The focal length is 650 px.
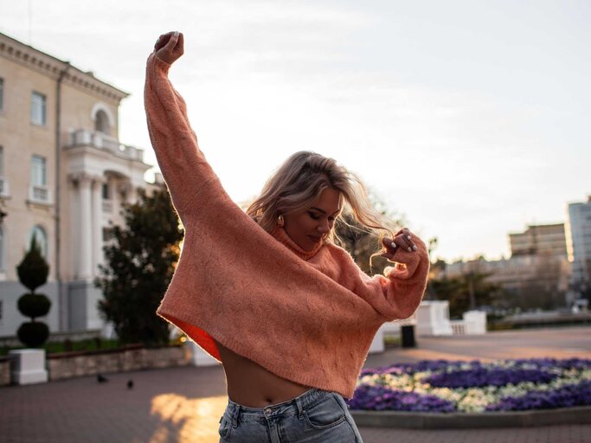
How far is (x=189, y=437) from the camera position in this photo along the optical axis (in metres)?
8.03

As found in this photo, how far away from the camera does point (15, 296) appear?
98.4 ft

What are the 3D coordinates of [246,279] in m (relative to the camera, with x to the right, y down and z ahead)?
(-0.17, 0.20, 2.22)

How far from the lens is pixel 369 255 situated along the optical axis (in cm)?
256

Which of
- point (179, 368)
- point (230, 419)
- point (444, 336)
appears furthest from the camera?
point (444, 336)

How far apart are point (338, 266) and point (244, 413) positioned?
630mm

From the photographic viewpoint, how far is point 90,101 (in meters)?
36.2

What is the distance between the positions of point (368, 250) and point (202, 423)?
6956 mm

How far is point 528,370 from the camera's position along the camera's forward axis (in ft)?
36.3

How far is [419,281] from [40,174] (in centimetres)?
3363

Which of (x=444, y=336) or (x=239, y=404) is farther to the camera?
(x=444, y=336)

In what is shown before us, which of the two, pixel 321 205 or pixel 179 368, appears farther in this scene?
pixel 179 368

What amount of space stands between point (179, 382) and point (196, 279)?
13.7 metres

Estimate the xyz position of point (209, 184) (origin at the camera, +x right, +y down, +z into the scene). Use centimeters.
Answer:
(-30, -13, 228)

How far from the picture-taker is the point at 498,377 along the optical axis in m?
10.6

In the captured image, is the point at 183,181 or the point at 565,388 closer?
the point at 183,181

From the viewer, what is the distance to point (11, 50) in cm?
3067

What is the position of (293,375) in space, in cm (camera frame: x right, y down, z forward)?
(-1, 51, 216)

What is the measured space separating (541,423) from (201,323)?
686 centimetres

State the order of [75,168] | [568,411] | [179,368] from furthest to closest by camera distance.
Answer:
[75,168] > [179,368] > [568,411]

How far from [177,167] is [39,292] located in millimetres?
31317

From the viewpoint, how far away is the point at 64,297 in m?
33.6

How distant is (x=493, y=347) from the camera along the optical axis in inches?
826
